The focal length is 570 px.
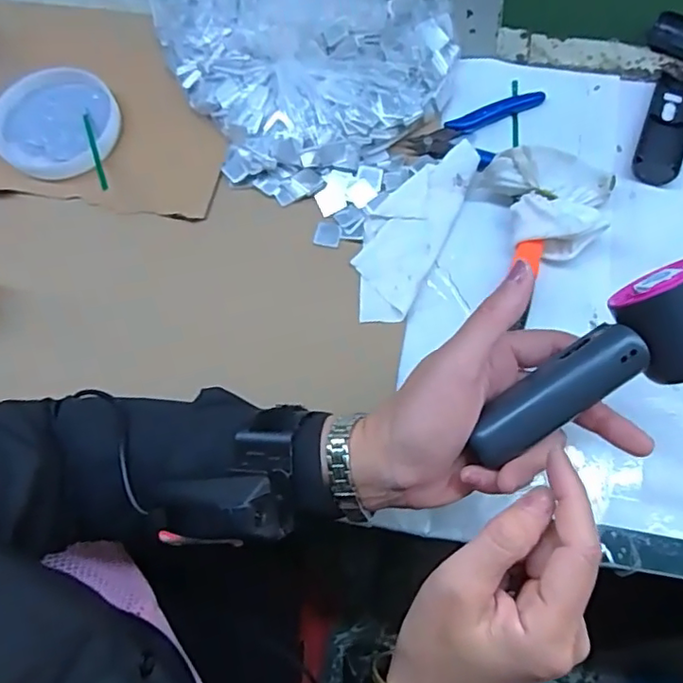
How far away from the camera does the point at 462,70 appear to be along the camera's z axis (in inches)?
20.20

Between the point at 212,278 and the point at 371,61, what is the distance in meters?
0.225

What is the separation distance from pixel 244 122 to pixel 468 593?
39.9cm

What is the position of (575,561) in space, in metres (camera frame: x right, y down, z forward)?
(0.104, 0.098, 0.239)

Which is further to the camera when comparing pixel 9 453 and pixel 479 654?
pixel 9 453

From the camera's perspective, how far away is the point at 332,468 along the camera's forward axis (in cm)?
30.3

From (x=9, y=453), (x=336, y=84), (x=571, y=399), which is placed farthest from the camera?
(x=336, y=84)

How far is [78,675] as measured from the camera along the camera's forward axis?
24.8 cm

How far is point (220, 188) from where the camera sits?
49.9 cm

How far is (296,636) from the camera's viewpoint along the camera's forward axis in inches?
20.31

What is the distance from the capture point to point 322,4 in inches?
17.49

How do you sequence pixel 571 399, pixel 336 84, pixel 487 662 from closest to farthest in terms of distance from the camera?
pixel 487 662, pixel 571 399, pixel 336 84

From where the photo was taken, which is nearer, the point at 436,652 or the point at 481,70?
the point at 436,652

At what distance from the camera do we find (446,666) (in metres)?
0.254

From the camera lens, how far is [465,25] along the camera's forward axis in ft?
1.599

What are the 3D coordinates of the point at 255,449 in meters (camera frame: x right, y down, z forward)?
(-0.045, 0.060, 0.319)

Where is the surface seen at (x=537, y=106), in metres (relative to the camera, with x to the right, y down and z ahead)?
(0.171, -0.201, 0.490)

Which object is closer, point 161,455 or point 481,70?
point 161,455

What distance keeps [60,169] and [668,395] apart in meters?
0.513

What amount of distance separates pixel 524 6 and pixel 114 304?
472 millimetres

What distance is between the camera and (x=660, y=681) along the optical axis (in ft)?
2.926

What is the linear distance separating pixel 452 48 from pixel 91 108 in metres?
0.319

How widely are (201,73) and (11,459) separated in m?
0.350
